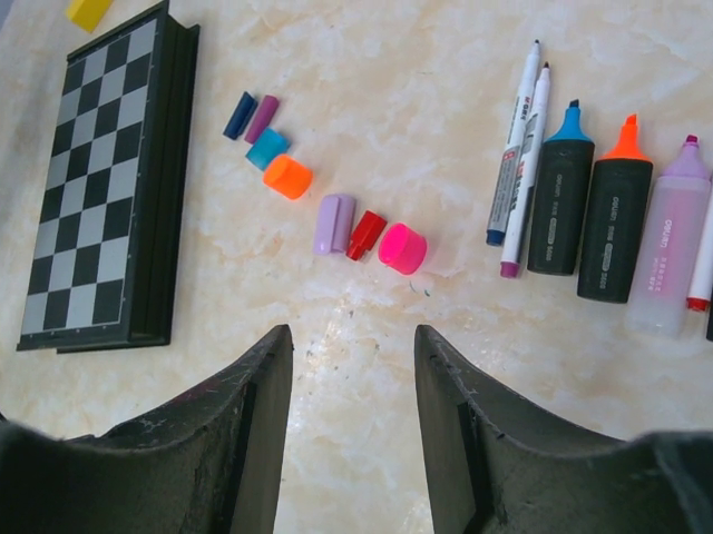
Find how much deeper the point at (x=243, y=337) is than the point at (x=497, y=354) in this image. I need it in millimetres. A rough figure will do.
Approx. 94mm.
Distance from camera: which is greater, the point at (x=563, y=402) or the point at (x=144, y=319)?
The point at (x=144, y=319).
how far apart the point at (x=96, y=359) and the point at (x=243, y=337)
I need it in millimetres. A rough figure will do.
Approx. 175mm.
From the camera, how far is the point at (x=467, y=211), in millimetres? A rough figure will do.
Approx. 297mm.
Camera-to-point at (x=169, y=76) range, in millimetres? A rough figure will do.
Approx. 440mm.
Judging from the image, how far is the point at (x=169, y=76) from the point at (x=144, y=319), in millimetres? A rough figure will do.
Approx. 223mm.
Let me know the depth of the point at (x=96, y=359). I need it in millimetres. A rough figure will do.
Approx. 442mm.
